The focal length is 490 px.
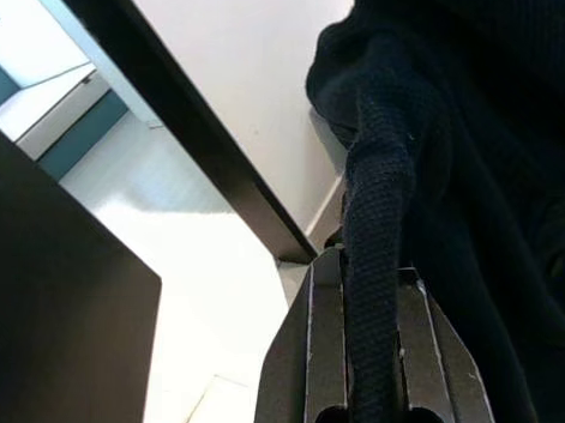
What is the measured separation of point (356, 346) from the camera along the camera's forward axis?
7.1 centimetres

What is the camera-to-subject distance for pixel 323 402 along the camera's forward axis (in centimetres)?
6.4

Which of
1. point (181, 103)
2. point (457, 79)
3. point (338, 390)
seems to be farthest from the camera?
point (181, 103)

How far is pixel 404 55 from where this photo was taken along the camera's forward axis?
0.094 metres

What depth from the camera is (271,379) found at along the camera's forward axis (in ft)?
0.234

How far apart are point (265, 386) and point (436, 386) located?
0.079 feet

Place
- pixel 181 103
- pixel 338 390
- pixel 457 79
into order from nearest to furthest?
pixel 338 390 → pixel 457 79 → pixel 181 103

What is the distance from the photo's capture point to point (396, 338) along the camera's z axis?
0.071m

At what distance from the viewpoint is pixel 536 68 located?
87 mm

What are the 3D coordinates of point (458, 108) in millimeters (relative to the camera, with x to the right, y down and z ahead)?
(37, -22, 99)

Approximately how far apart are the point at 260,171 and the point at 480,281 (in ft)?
3.383

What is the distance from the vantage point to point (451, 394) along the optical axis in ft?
0.214

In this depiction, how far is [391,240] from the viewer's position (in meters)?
0.075

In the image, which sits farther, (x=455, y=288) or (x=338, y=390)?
(x=455, y=288)

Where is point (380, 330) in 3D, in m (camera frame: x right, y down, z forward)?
(0.014, 0.017, 0.071)

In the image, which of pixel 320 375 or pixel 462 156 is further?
pixel 462 156

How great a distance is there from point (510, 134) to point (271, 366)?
0.072m

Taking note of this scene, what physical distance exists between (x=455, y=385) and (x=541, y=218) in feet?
0.225

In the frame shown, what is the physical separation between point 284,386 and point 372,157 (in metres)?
0.038

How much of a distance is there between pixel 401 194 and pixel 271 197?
107.1cm

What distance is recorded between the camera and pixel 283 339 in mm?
77

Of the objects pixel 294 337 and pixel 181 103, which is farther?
pixel 181 103

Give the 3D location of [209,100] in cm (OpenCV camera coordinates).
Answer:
(-15.5, -23.7, 103.5)
